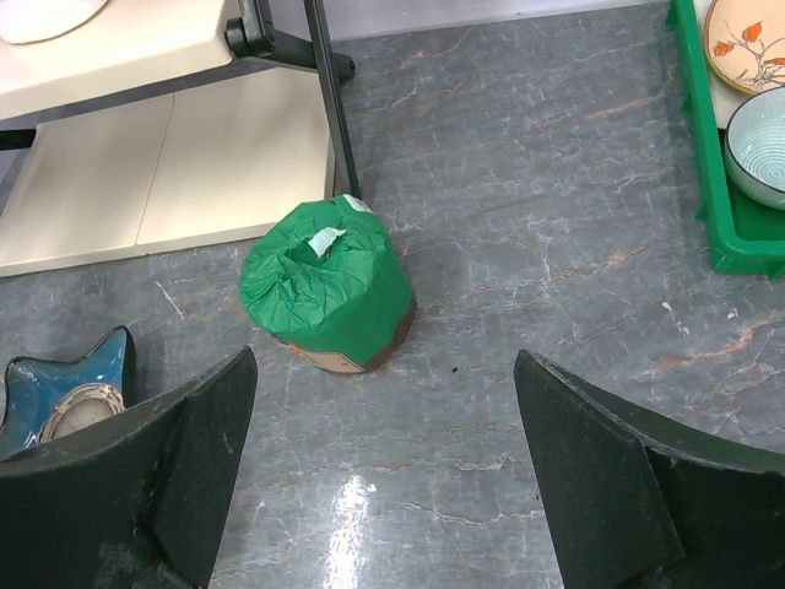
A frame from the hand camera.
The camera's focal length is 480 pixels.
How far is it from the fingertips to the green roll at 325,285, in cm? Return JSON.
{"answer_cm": 19.7}
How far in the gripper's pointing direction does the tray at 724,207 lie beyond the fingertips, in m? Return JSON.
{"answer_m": 0.199}
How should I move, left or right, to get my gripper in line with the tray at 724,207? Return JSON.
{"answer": "right"}
